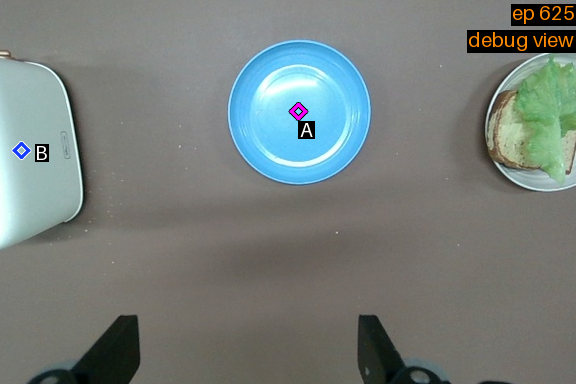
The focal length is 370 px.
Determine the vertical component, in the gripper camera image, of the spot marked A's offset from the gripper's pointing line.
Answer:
Up 5.1 inches.
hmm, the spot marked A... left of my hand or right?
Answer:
Right.
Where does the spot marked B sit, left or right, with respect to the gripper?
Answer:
Left.
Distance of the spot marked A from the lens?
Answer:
20.9 inches.
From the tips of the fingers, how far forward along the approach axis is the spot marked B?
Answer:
10.2 inches.
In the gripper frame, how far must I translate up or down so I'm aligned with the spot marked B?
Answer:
Up 3.0 inches.
